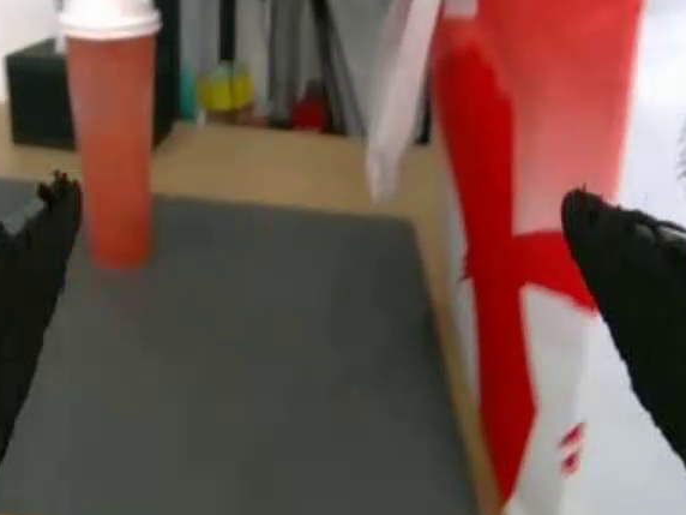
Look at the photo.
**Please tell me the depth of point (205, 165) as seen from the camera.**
30.4 inches

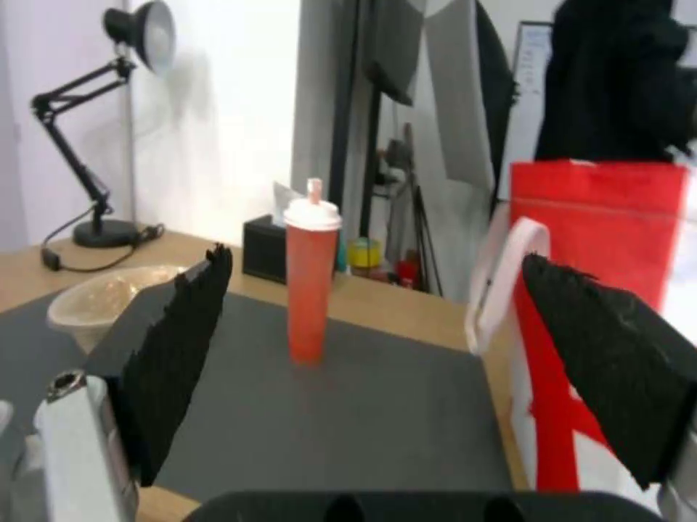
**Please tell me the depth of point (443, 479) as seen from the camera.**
16.4 inches

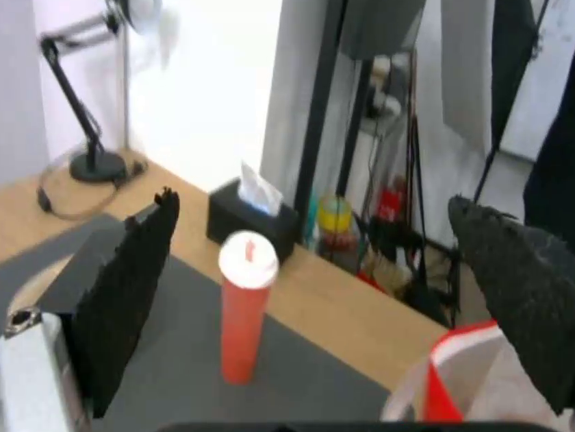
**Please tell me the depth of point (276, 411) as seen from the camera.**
21.8 inches

